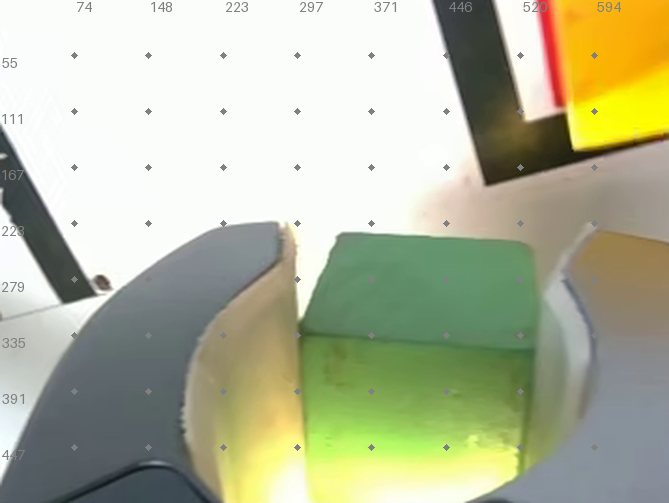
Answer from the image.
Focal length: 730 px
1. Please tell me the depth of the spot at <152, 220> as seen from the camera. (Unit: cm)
28.9
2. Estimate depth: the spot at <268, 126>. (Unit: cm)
26.3
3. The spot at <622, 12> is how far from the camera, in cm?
15.2
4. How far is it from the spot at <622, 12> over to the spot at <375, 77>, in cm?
10.6
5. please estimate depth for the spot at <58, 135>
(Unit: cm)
28.1
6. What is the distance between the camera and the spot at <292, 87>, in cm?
25.5
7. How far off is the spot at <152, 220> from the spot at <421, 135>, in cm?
11.1
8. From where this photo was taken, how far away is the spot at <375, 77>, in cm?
24.8
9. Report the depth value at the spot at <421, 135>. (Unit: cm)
25.3
